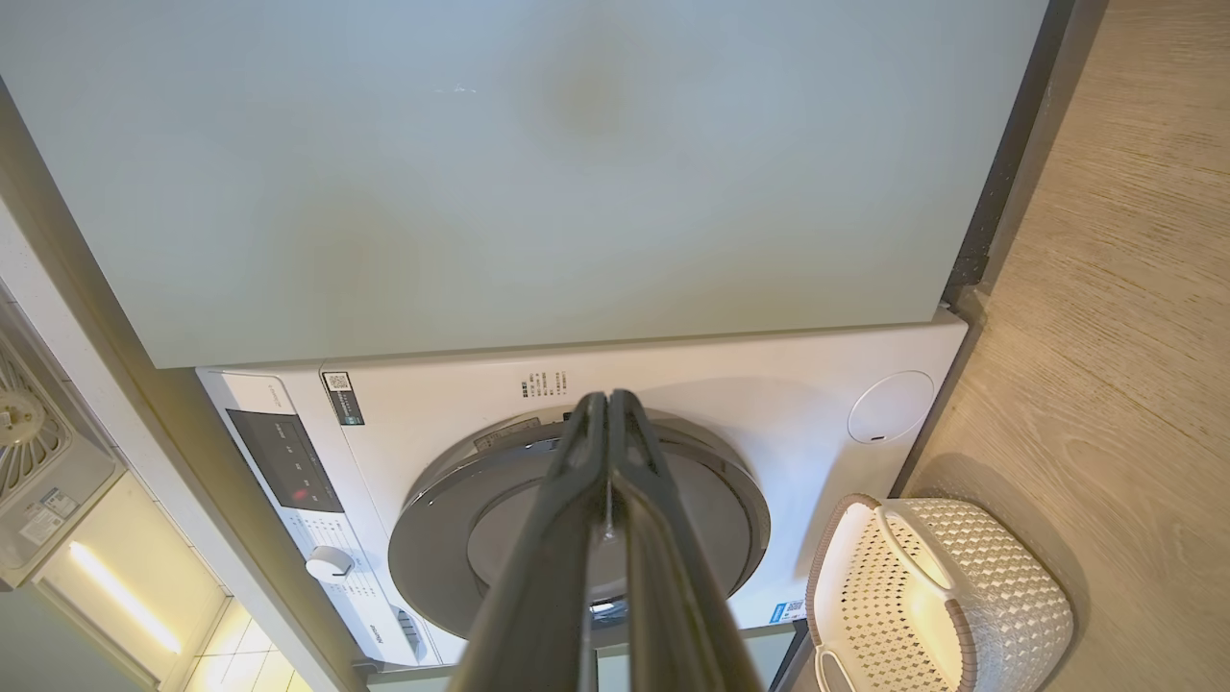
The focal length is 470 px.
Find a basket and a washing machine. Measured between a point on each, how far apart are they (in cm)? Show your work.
Basket: pixel (937, 551), depth ≈ 44.6 cm
Washing machine: pixel (395, 445), depth ≈ 48.2 cm
Offset across the image ≈ 55.2 cm
Depth offset = 48.2 - 44.6 = 3.6 cm
Total distance = √(offset across the image² + depth offset²) = √(55.2² + 3.6²) = 55.3 cm
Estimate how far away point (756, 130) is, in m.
0.374
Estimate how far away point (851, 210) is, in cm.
42.0
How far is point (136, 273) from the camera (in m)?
0.350
